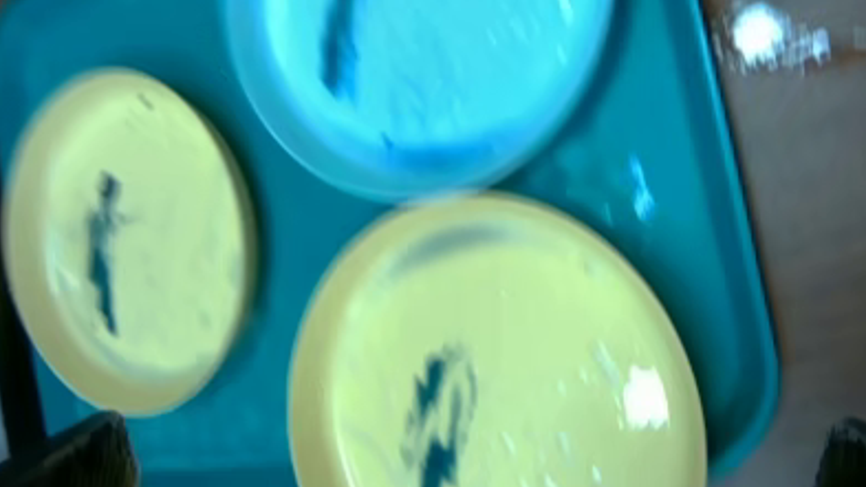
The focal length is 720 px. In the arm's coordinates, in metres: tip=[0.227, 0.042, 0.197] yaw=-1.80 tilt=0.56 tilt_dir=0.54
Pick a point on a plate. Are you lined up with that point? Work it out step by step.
Plate: at (494, 415)
Where the gripper would land: (680, 267)
Error right in the image ≈ -0.075 m
Error up in the image ≈ -0.068 m
Image right, in the arm's axes = (cos(yaw), sin(yaw)) = (cos(-1.80), sin(-1.80)) = (-0.227, -0.974)
Image up, in the arm's axes = (-sin(yaw), cos(yaw)) = (0.974, -0.227)
Move = error right × image right + error up × image up = -0.075 × (-0.227, -0.974) + (-0.068) × (0.974, -0.227) = (-0.049, 0.088) m
Target = tip + move = (0.227, 0.042) + (-0.049, 0.088) = (0.178, 0.130) m
Distance to move = √((-0.049)² + 0.088²) = 0.101 m
Lined up (within 0.02 m)? 0.101 ≥ 0.02, so no
